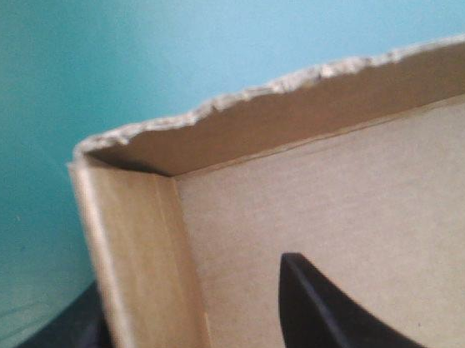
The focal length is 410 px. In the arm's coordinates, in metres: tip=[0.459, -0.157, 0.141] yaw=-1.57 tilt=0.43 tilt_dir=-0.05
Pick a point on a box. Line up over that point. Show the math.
Box: at (338, 163)
Where the gripper would land: (206, 259)
Offset right in the image ≈ 0.057 m
Offset up in the image ≈ 0.040 m
Image right, in the arm's axes = (cos(yaw), sin(yaw)) = (cos(-1.57), sin(-1.57)) = (0.001, -1.000)
Image up, in the arm's axes = (-sin(yaw), cos(yaw)) = (1.000, 0.001)
Move = offset right · image right + offset up · image up = 0.057 · (0.001, -1.000) + 0.040 · (1.000, 0.001) = (0.040, -0.057) m
Target = tip + move = (0.459, -0.157) + (0.040, -0.057) = (0.499, -0.214) m
Length of the move = √(0.040² + (-0.057)²) = 0.070 m
Lined up already (within 0.02 m)? 0.070 ≥ 0.02, so no
